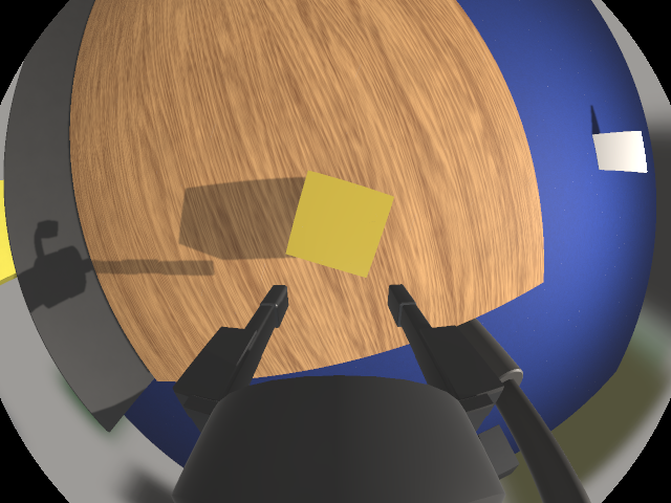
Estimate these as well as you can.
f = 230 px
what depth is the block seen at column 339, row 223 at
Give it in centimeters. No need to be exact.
Roughly 16cm from the viewpoint.
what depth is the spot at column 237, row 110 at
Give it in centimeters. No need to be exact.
Roughly 19cm from the viewpoint.
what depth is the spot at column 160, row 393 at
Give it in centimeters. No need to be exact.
Roughly 148cm from the viewpoint.
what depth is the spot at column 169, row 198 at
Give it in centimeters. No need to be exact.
Roughly 22cm from the viewpoint.
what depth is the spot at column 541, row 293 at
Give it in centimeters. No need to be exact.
Roughly 107cm from the viewpoint.
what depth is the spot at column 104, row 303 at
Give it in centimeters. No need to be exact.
Roughly 29cm from the viewpoint.
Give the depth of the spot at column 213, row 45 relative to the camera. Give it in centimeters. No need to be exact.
Roughly 17cm from the viewpoint.
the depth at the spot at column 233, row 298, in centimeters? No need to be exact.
It's roughly 25cm from the lens.
